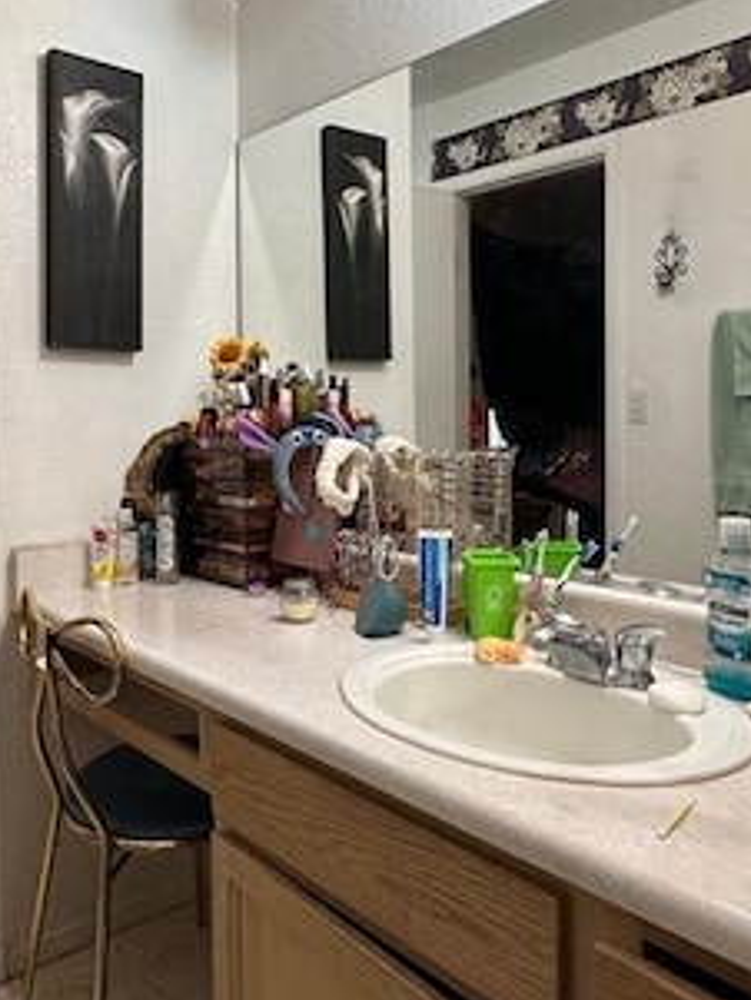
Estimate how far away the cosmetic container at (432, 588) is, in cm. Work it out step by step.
Endpoints: (434, 530), (430, 632)
Physical size ≈ 16.0 cm
Size in the image = √((434 − 430)² + (632 − 530)²) = 102 px
Focal length ≈ 860 px
Depth = focal length × physical size ÷ size in the image = 860 × 16.0 ÷ 102 = 134.9 cm
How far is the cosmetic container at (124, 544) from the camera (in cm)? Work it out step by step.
Endpoints: (124, 501), (126, 584)
Physical size ≈ 17.1 cm
Size in the image = √((126 − 124)² + (584 − 501)²) = 83 px
Depth = focal length × physical size ÷ size in the image = 860 × 17.1 ÷ 83 = 177.2 cm
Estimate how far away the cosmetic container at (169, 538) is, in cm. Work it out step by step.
Endpoints: (168, 492), (167, 583)
Physical size ≈ 18.7 cm
Size in the image = √((168 − 167)² + (583 − 492)²) = 91 px
Depth = focal length × physical size ÷ size in the image = 860 × 18.7 ÷ 91 = 176.7 cm
